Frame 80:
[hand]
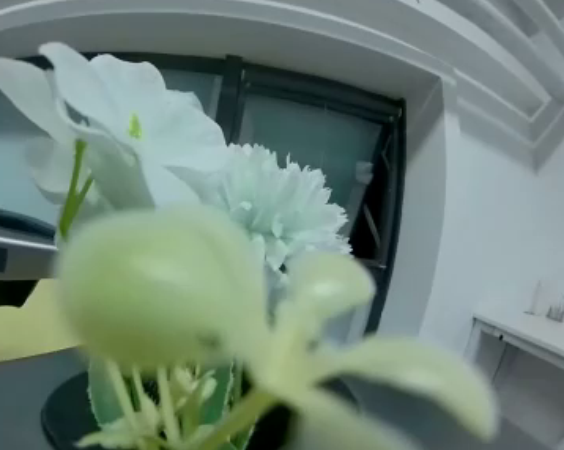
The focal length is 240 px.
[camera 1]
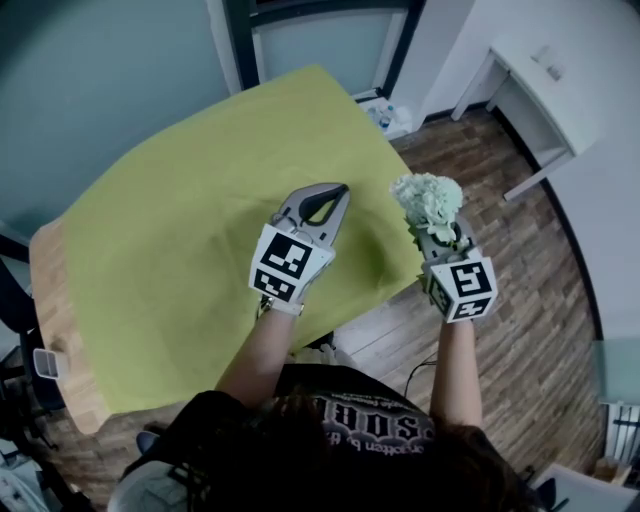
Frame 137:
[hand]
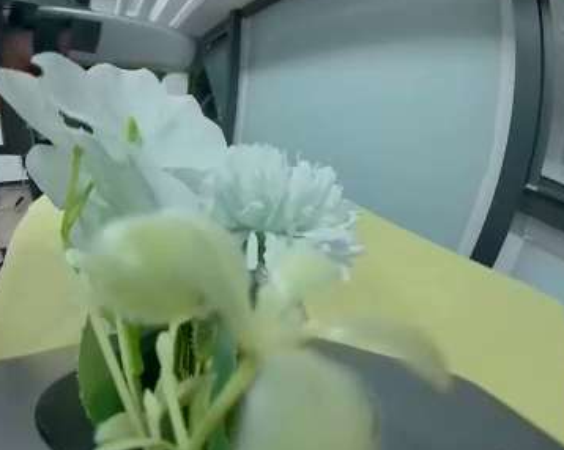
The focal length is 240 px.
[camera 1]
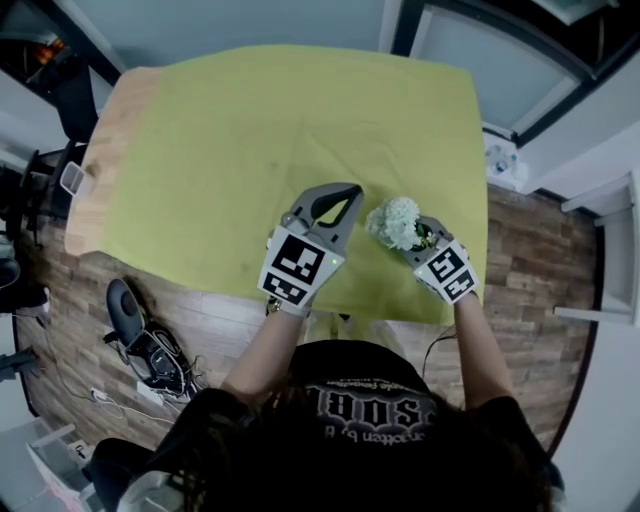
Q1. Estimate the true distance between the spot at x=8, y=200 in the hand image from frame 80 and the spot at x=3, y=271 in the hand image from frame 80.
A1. Estimated: 54.4 inches.

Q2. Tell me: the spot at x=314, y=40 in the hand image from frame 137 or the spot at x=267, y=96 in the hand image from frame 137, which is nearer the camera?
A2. The spot at x=314, y=40 in the hand image from frame 137 is in front.

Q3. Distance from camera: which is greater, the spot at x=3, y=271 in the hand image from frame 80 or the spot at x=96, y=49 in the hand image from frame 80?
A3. I think the spot at x=96, y=49 in the hand image from frame 80.

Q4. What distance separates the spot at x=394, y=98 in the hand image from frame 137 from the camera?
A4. It's roughly 33.3 inches from the lens.

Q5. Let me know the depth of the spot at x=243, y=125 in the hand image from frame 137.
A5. Maybe 63.1 inches.

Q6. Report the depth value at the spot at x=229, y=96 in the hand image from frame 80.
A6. Roughly 35.7 inches.

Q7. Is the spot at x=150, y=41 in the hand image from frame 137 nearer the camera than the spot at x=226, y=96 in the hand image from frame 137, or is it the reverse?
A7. Should be the spot at x=150, y=41 in the hand image from frame 137.

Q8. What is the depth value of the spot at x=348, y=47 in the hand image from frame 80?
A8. 32.2 inches.

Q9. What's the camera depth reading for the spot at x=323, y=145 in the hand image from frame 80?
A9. About 48.7 inches.

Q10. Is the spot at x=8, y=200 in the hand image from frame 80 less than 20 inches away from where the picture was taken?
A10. No

